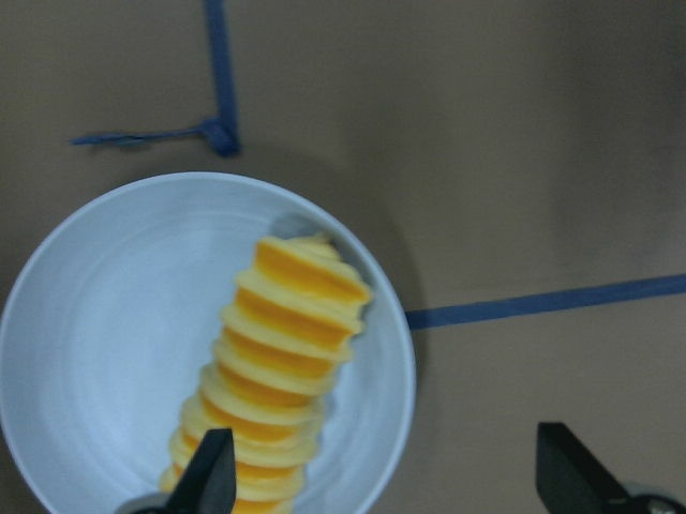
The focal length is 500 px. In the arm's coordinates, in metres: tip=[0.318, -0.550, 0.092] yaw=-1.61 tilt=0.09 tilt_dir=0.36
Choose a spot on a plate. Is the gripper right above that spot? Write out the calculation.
Plate: pixel (110, 326)
Where the gripper would land: (376, 367)
Offset right in the image ≈ -0.137 m
Offset up in the image ≈ 0.023 m
Image right, in the arm's axes = (cos(yaw), sin(yaw)) = (cos(-1.61), sin(-1.61)) = (-0.039, -0.999)
Image up, in the arm's axes = (-sin(yaw), cos(yaw)) = (0.999, -0.039)
Move = offset right × image right + offset up × image up = -0.137 × (-0.039, -0.999) + 0.023 × (0.999, -0.039) = (0.028, 0.136) m
Target = tip + move = (0.318, -0.550) + (0.028, 0.136) = (0.346, -0.414) m
Length of the move = √(0.028² + 0.136²) = 0.139 m
Lined up (within 0.02 m)? 0.139 ≥ 0.02, so no
